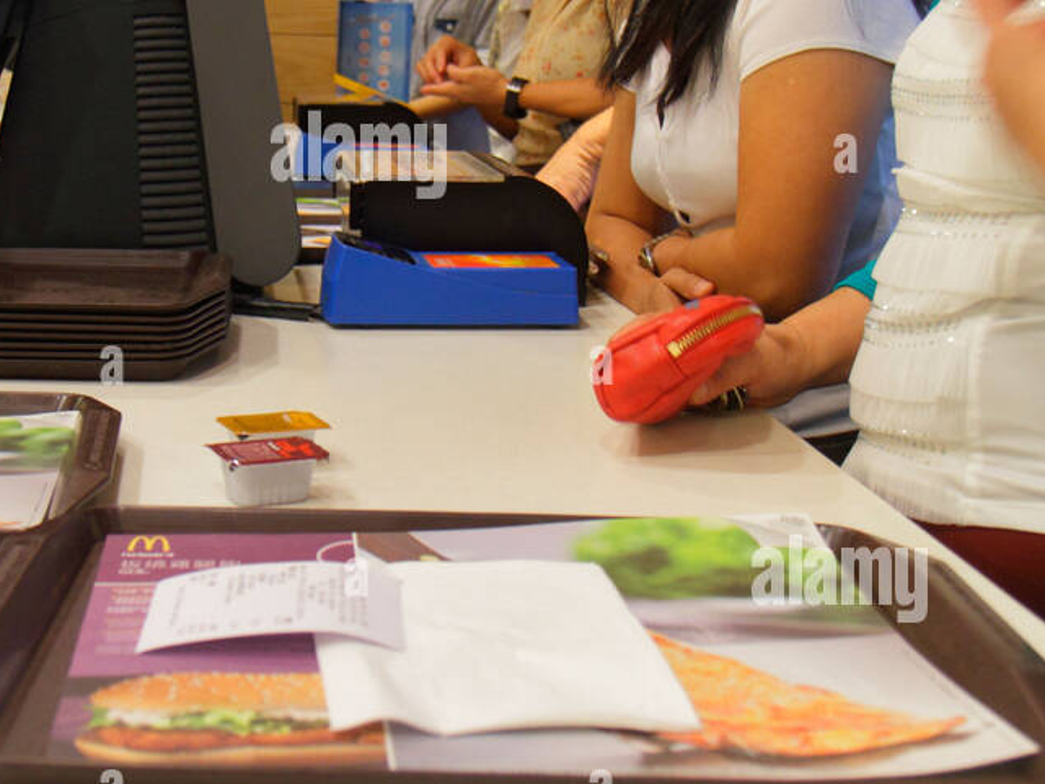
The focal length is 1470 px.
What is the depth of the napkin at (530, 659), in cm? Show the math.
Opposite edges: (318, 666), (670, 664)
Real size ≈ 16.7 cm
Size in the image = √((670 - 318)² + (666 - 664)²) = 352 px
Distance = focal length × real size / size in the image = 1470 × 16.7 / 352 = 69.7 cm
